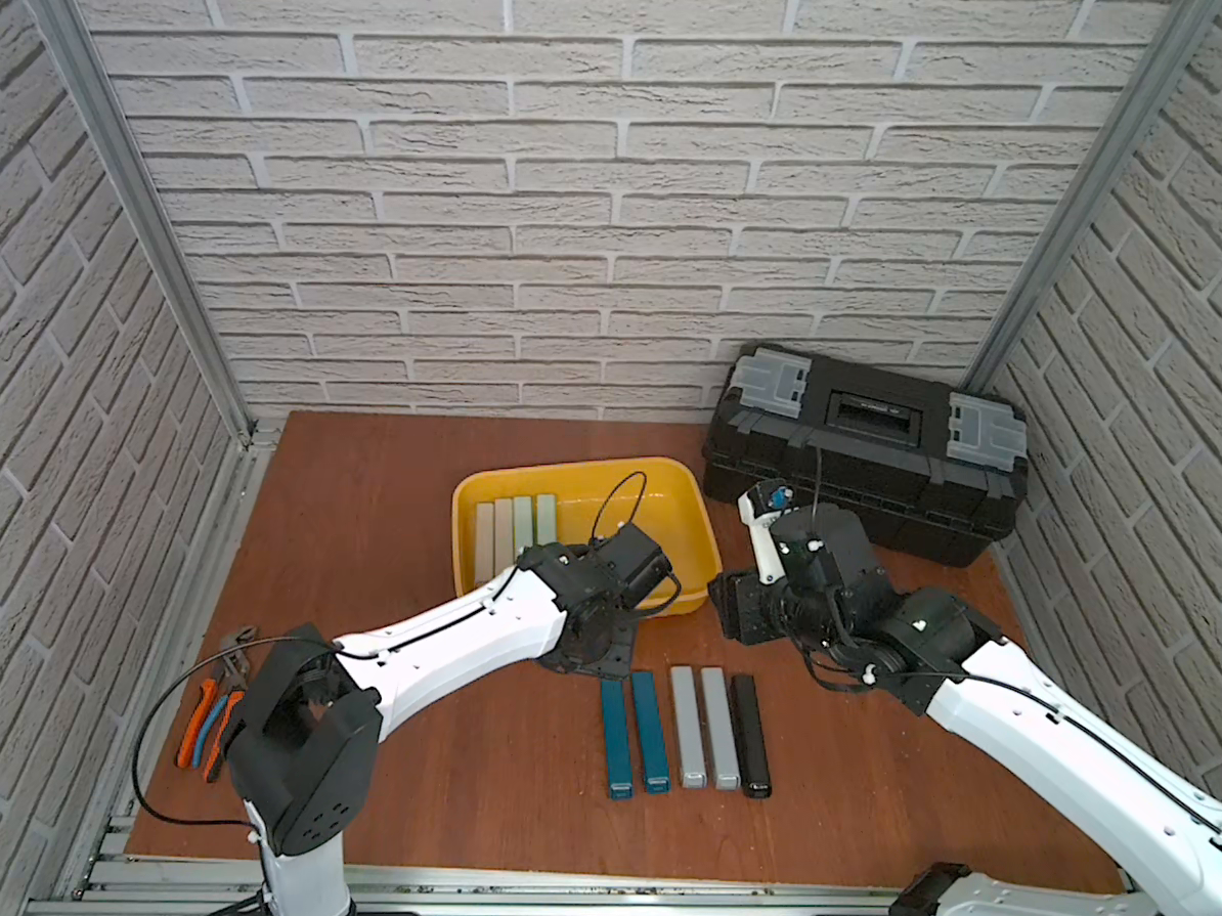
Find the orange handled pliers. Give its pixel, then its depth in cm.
(209, 689), 92.1 cm
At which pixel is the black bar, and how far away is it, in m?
(755, 776), 0.858 m
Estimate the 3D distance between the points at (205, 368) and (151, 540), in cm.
28.5
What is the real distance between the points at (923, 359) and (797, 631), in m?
0.728
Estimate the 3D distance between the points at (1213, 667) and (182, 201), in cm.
130.9
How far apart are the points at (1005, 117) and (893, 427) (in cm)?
38.4
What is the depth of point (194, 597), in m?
1.064
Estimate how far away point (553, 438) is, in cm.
122.3
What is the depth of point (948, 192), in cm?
95.5
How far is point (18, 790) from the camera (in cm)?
76.1
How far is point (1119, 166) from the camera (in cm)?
88.9
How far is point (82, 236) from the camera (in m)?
0.851
